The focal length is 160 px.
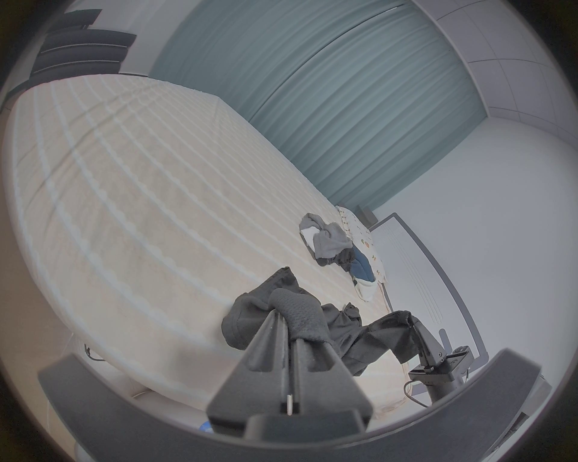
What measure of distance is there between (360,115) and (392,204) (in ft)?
3.328

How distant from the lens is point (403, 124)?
1179 millimetres

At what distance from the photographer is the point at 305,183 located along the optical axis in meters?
1.188

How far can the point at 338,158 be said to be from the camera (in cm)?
149.1

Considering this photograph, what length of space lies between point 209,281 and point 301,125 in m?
1.599

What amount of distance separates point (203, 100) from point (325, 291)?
4.058 ft

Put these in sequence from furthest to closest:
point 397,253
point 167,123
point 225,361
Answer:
point 397,253 → point 167,123 → point 225,361

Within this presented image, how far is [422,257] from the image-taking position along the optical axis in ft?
3.030

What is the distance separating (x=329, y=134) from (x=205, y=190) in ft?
4.810

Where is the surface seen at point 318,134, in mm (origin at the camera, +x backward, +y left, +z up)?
(-1384, -306, 954)

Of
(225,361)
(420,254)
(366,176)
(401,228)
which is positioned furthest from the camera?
(366,176)

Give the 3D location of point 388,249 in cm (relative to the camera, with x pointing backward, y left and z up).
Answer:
(-122.5, -87.9, -16.2)

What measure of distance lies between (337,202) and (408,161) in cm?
96.2

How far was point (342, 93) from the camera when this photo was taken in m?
1.122

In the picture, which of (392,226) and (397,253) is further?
(392,226)

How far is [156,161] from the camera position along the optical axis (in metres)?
0.276

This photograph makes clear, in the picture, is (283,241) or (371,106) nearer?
(283,241)

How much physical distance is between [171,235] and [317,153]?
5.177 feet

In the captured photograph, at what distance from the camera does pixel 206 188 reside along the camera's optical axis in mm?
356

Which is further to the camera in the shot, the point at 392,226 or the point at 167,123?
the point at 392,226

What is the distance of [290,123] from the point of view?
4.429 feet

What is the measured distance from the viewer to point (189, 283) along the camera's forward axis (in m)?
0.212

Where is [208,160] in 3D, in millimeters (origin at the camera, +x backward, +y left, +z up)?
(-424, 245, 216)
